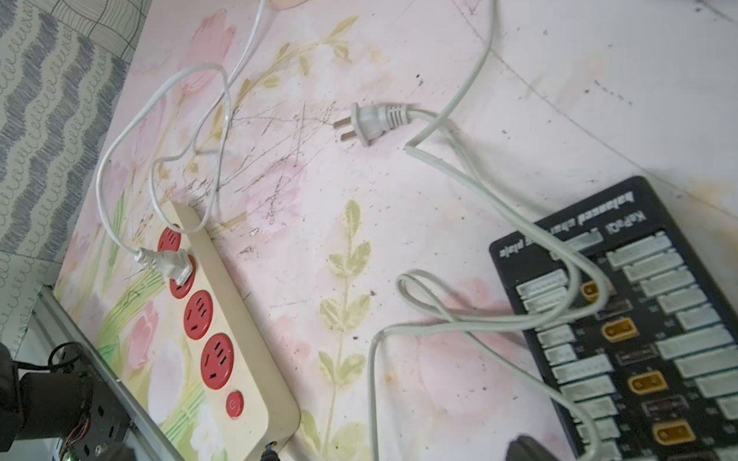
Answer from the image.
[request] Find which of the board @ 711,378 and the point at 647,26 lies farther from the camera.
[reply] point at 647,26
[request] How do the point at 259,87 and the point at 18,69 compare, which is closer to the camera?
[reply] point at 259,87
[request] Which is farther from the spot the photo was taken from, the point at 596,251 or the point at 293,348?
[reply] point at 293,348
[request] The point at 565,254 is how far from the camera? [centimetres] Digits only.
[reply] 17.0
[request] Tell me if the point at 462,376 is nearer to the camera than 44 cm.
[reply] Yes.
